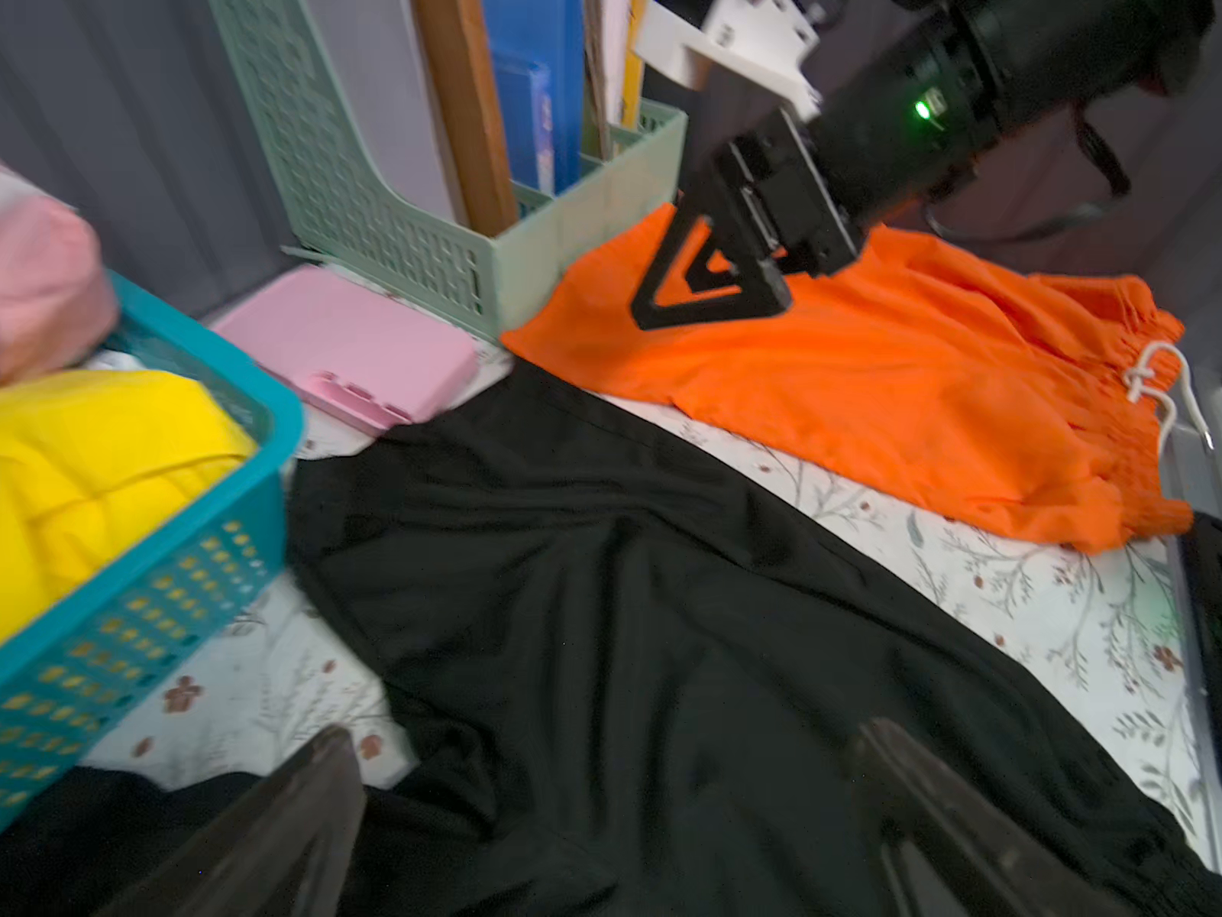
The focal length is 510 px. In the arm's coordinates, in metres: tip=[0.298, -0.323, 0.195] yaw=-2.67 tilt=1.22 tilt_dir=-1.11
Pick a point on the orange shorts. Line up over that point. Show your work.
Orange shorts: pixel (898, 382)
Going straight down, the gripper lands at: (592, 867)
Gap right in the picture ≈ 0.253 m
Gap up in the picture ≈ 0.304 m
Picture right, in the arm's axes = (cos(yaw), sin(yaw)) = (cos(-2.67), sin(-2.67)) = (-0.891, -0.454)
Picture up, in the arm's axes = (-sin(yaw), cos(yaw)) = (0.454, -0.891)
Move = gap right * picture right + gap up * picture up = 0.253 * (-0.891, -0.454) + 0.304 * (0.454, -0.891) = (-0.087, -0.386) m
New position = tip + move = (0.298, -0.323) + (-0.087, -0.386) = (0.211, -0.709) m
Distance to move = sqrt((-0.087)^2 + (-0.386)^2) = 0.396 m
Lined up before moving (within 0.02 m)? 0.396 >= 0.02, so no
